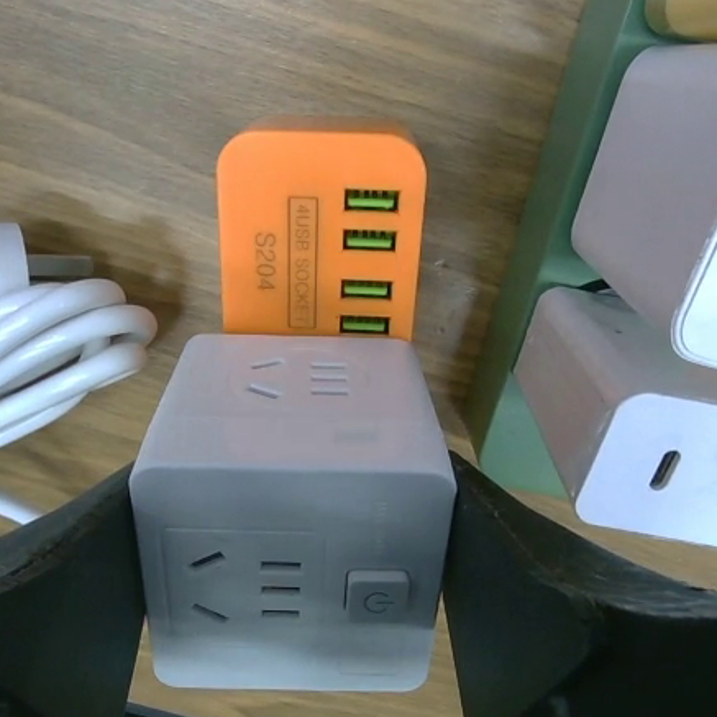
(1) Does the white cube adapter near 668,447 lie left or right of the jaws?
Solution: Right
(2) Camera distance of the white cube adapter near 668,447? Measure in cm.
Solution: About 10.7 cm
